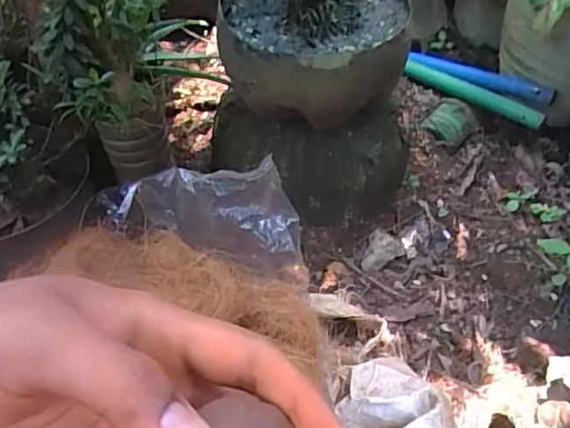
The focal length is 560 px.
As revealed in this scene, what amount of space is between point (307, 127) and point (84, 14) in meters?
0.303

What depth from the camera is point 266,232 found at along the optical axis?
2.144ft

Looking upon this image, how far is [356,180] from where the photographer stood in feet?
2.500

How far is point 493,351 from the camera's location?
727 mm

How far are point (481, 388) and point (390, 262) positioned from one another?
0.205 m

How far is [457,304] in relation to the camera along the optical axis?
0.778m

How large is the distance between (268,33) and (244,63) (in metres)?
0.057

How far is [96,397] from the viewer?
0.518ft

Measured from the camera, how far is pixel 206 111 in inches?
40.05

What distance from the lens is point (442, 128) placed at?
911 millimetres

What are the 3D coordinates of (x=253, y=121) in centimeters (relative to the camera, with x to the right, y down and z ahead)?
(-4.1, -12.1, 72.9)

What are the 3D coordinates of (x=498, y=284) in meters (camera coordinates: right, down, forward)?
(0.298, 0.099, 0.789)

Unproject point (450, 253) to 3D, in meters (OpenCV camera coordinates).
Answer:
(0.243, 0.058, 0.827)

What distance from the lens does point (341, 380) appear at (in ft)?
2.126

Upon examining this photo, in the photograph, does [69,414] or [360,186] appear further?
[360,186]

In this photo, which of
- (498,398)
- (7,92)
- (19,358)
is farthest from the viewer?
(498,398)

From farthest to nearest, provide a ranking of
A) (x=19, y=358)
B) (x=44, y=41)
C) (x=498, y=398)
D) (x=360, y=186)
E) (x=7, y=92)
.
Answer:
(x=360, y=186), (x=498, y=398), (x=7, y=92), (x=44, y=41), (x=19, y=358)

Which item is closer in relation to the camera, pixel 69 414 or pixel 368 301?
pixel 69 414

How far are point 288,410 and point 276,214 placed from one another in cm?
47.4

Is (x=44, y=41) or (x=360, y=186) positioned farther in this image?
(x=360, y=186)

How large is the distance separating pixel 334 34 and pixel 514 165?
430mm

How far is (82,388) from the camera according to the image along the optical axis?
6.22 inches
